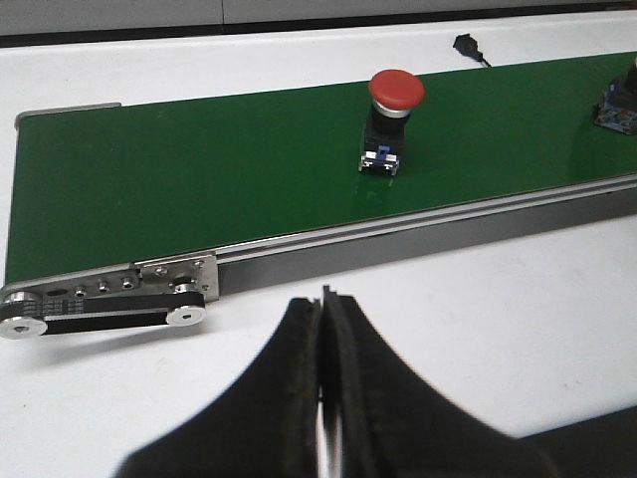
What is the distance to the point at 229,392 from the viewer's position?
0.245 feet

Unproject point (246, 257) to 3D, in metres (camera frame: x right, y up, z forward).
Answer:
(-0.053, -0.029, 0.352)

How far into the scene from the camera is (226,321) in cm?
37.6

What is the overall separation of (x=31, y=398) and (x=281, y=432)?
34.0 centimetres

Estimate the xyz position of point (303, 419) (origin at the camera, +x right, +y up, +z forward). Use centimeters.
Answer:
(-0.2, -2.9, 7.0)

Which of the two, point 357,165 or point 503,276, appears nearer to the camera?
point 357,165

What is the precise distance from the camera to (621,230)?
464 millimetres

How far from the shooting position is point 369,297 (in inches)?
15.70

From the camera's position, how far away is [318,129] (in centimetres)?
41.0

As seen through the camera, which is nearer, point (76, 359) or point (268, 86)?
point (76, 359)

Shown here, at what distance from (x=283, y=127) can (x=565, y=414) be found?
1.005ft

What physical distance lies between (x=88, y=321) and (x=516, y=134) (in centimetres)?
36.6

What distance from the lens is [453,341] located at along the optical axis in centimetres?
38.3

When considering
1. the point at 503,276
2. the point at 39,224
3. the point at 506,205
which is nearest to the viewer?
the point at 39,224

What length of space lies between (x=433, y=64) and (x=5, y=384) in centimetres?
52.4

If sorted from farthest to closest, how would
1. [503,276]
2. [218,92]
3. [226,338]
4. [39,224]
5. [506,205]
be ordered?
1. [218,92]
2. [503,276]
3. [506,205]
4. [226,338]
5. [39,224]

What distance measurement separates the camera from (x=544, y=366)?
37.8 centimetres

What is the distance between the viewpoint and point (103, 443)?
1.045 ft

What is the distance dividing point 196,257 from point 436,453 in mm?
288

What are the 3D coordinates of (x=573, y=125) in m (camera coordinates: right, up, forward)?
(0.227, 0.081, 0.439)

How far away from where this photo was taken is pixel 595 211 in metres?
0.470

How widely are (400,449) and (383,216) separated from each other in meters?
0.307

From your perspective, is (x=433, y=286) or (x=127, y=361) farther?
(x=433, y=286)
